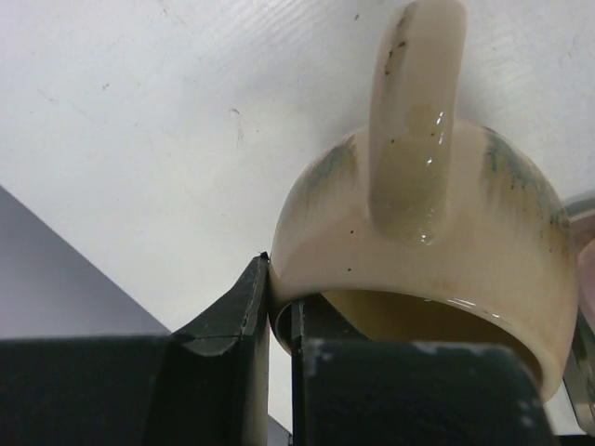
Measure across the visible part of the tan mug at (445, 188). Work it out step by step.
Actual span: about 7.6 cm
Opposite edges: (314, 162), (565, 213)
Span in the image = sqrt((565 - 314)^2 + (213 - 162)^2) = 256 px
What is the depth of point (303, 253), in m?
0.10
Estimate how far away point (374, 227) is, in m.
0.09
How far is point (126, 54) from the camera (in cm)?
18.7
